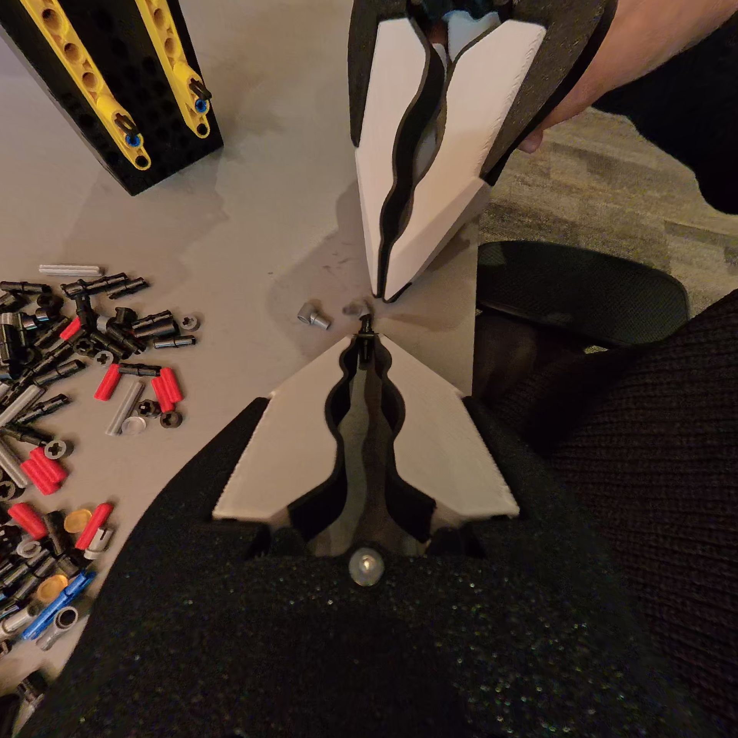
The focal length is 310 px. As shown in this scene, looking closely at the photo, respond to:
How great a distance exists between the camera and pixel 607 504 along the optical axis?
5.68 inches

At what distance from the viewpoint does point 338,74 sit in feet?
0.645

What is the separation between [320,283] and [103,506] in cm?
13.2

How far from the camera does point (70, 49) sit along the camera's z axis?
0.333 ft

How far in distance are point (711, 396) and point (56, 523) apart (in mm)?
271

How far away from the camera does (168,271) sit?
0.150 meters

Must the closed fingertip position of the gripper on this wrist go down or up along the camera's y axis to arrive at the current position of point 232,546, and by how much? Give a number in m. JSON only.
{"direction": "down", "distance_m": 0.048}

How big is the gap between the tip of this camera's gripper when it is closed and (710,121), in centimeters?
21.6

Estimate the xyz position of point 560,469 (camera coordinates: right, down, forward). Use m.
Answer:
(0.102, 0.054, 0.165)

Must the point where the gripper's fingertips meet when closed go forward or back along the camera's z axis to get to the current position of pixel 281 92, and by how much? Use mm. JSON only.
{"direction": "forward", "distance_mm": 34}

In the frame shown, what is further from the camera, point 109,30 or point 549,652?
point 109,30

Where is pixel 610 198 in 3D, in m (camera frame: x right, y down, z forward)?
(0.958, -0.675, 1.225)

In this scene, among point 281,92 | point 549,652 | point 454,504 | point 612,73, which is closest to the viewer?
point 549,652

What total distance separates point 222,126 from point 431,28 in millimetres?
119

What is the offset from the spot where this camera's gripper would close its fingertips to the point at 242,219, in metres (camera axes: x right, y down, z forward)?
(-0.066, -0.064, 0.010)

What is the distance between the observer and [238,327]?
0.490 feet

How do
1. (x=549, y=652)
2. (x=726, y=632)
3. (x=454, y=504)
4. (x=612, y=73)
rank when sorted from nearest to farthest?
(x=549, y=652), (x=454, y=504), (x=726, y=632), (x=612, y=73)

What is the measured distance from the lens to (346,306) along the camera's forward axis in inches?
6.31

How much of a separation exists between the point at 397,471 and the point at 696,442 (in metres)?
0.145

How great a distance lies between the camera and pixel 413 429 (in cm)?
8.4

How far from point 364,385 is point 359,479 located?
44 millimetres

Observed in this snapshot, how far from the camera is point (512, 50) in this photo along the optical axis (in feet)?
0.323

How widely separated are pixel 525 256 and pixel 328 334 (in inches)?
9.23

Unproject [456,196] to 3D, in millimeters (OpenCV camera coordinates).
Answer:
(34, -66, 119)

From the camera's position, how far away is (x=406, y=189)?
0.139 meters

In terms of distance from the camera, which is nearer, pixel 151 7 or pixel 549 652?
pixel 549 652

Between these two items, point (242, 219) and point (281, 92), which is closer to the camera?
point (242, 219)
